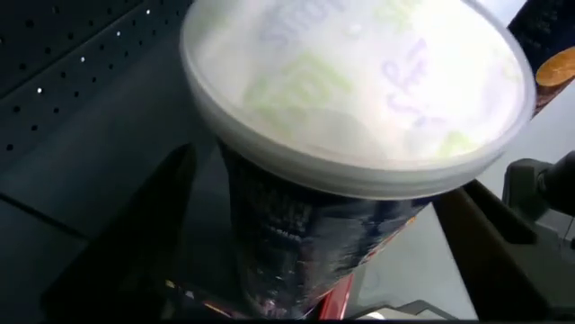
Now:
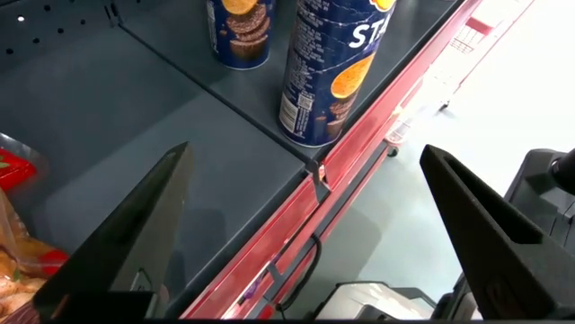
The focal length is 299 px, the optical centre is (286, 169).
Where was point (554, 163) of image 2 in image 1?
[540, 177]
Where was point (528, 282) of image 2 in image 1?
on the gripper
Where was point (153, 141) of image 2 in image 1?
out of view
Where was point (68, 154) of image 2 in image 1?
out of view
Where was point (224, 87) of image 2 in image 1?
hidden
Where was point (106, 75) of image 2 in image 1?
out of view
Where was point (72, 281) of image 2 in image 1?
on the gripper
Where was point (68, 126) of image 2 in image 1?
out of view
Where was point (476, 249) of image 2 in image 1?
on the gripper
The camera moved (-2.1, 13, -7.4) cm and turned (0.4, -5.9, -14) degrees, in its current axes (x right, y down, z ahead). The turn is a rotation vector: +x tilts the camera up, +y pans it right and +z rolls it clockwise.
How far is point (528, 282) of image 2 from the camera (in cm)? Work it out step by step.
Same point in image 1: it moves with the camera, so can't triangulate
Depth by eye: about 7.4 cm
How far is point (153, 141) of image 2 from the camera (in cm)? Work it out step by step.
Same point in image 1: out of view, so can't triangulate
Depth by eye: about 27.6 cm
